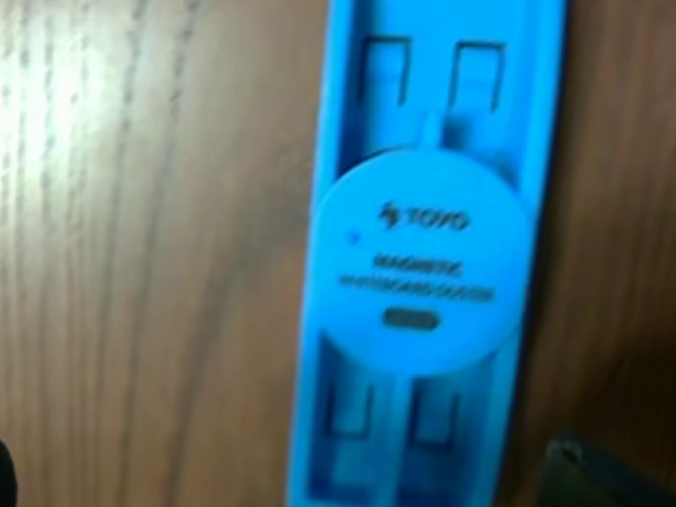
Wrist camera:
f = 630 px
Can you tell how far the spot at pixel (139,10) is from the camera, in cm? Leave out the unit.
16.3
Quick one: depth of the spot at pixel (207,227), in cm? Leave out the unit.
17.3
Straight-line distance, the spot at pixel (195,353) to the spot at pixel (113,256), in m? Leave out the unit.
0.036
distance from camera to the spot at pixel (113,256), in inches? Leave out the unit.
6.9
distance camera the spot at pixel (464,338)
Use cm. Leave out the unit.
15.1
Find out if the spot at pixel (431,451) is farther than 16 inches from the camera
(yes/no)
no
